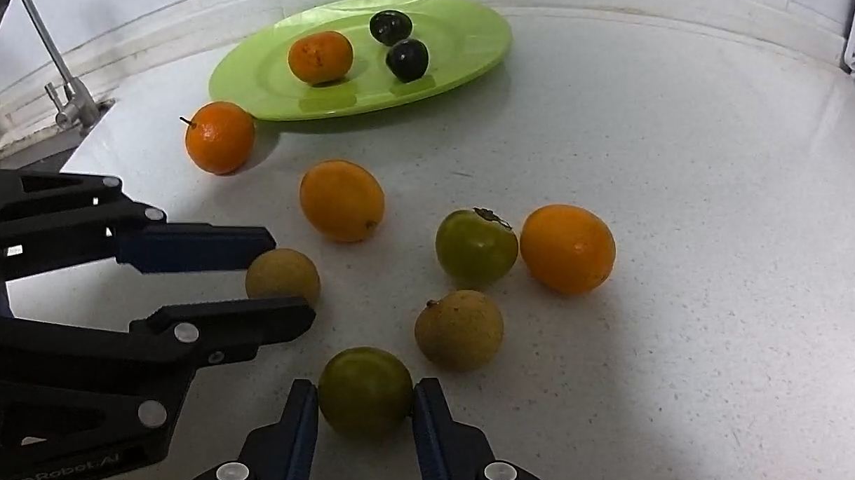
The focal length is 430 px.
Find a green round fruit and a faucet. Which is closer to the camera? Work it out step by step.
Green round fruit: at (364, 393), depth: about 11.1 cm
Faucet: at (79, 101), depth: about 35.0 cm
Comparison: 11.1 < 35.0
Closer: green round fruit
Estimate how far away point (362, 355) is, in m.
0.117
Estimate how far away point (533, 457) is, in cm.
11.4
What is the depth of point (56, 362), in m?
0.082
